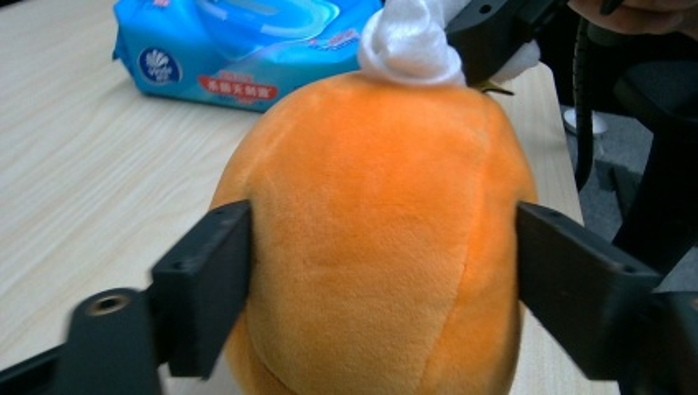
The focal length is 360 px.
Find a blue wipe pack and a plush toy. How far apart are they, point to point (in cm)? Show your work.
Blue wipe pack: pixel (226, 53), depth ~ 25.2 cm
Plush toy: pixel (379, 171), depth ~ 7.6 cm
Offset across the image ~ 13.4 cm
Depth offset = 25.2 - 7.6 = 17.6 cm
Distance = sqrt(offset across the image**2 + depth offset**2) = sqrt(13.4**2 + 17.6**2) = 22.1 cm
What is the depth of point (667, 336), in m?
0.057
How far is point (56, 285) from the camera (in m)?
0.178
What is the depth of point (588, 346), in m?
0.068
